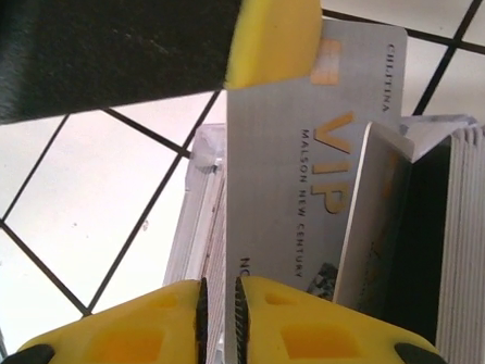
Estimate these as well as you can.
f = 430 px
**Question:** If a zoomed-in crop is centered on the grey card @ (x=300, y=161) and I want it on the packed cards @ (x=470, y=226) instead, which way do I slide the crop, right or left?
**Answer:** Right.

**Question:** If one arm comes in from the left edge of the photo and another from the right, which arm is farther from the packed cards @ (x=470, y=226), left or right?
**Answer:** Left.

**Question:** If detections are sorted by top-left-origin y in ascending order, which comes first, the packed cards @ (x=470, y=226) or the grey card @ (x=300, y=161)?
**Answer:** The grey card.

